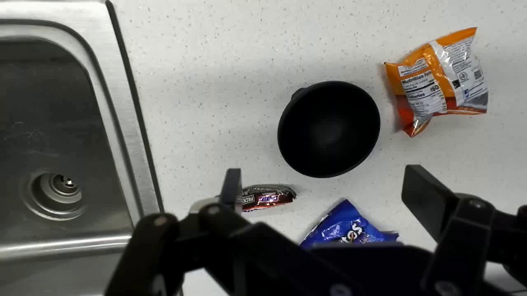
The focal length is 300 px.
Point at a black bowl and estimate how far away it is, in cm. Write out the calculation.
Position in the image: (329, 129)
Endpoints: (277, 129), (379, 129)
Span in the image = 379 - 277 = 102 px
Physical span ~ 11.9 cm
Distance from the camera = focal length * physical span / span in the image = 300 * 11.9 / 102 = 35.0 cm
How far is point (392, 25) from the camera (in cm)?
35.0
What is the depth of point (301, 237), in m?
0.484
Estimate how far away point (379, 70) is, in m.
0.371
